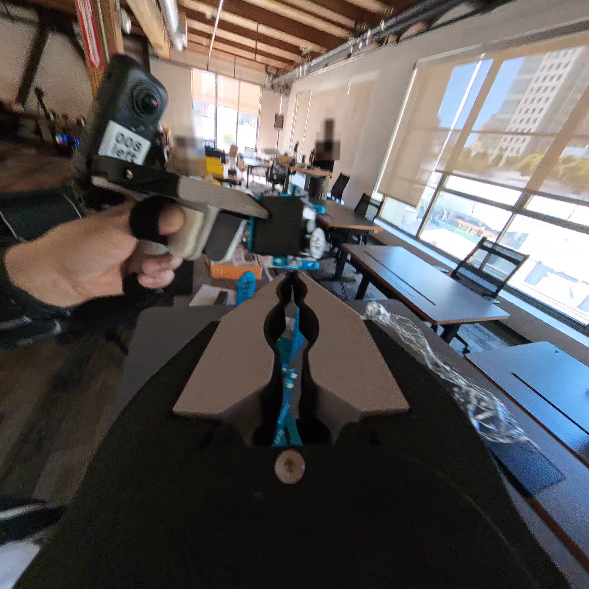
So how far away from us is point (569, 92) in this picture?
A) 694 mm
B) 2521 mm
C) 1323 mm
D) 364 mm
B)
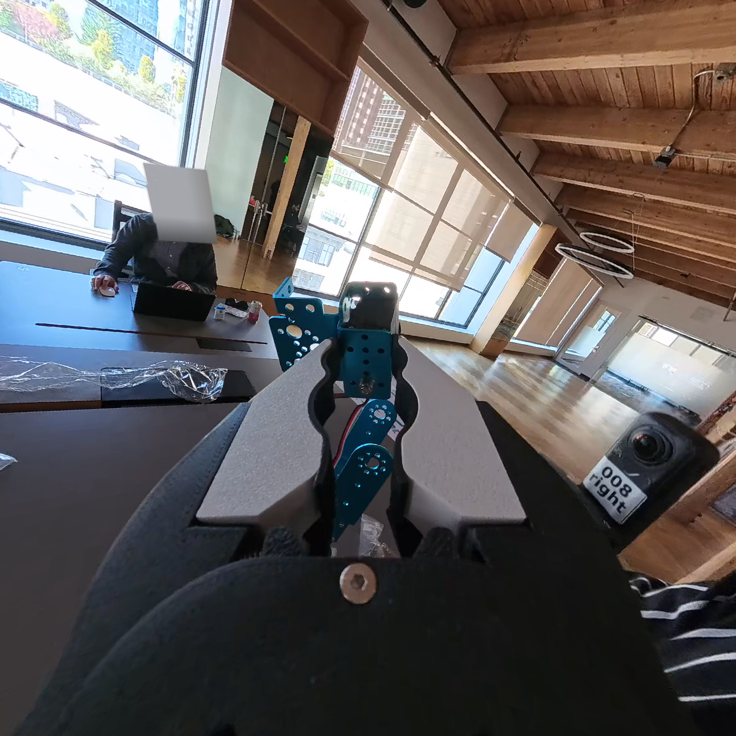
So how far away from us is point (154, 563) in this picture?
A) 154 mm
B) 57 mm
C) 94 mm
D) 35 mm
B)
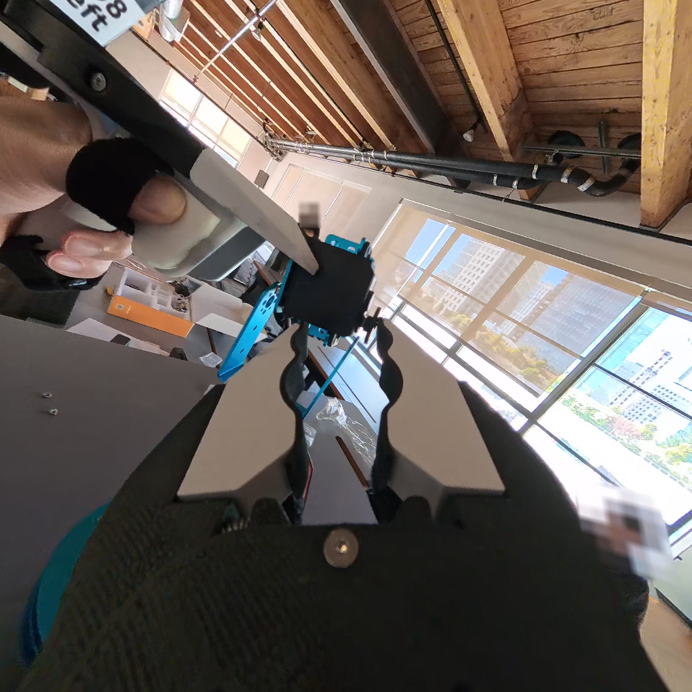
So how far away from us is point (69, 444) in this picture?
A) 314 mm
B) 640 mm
A)
